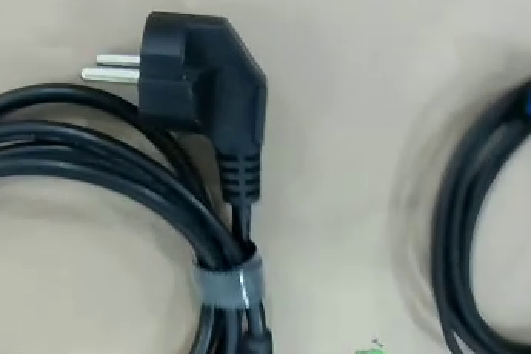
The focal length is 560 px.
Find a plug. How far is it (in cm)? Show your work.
Location: (200, 82)
Edges: (174, 130), (245, 47)
Span in pixels = sqrt((245 - 174)^2 + (130 - 47)^2) = 109 px
True span: about 3.2 cm
Distance = focal length * true span / span in pixels = 560 * 3.2 / 109 = 16.4 cm
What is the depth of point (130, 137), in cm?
18.4
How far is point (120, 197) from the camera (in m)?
0.190
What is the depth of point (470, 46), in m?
0.191
